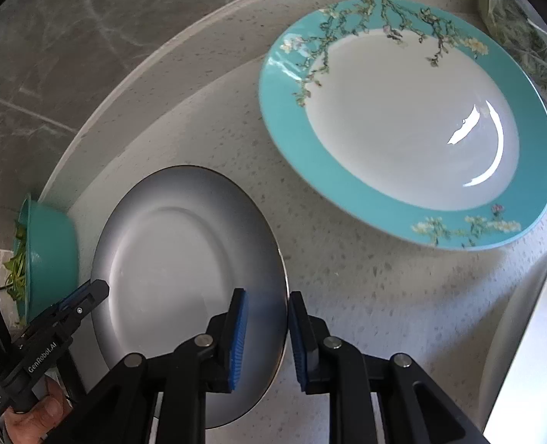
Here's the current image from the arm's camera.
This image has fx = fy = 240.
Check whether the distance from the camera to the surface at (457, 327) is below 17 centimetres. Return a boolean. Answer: True
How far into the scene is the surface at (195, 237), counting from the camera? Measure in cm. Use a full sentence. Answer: In camera coordinates, the surface at (195, 237) has a depth of 16.9 centimetres.
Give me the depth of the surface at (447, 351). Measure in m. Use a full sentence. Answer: The depth of the surface at (447, 351) is 0.090 metres.
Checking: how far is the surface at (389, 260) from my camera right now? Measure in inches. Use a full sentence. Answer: The surface at (389, 260) has a depth from the camera of 4.5 inches.
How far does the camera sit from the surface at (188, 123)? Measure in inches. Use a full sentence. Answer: The surface at (188, 123) appears at a camera distance of 7.4 inches.
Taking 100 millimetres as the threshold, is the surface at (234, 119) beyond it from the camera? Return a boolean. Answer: True
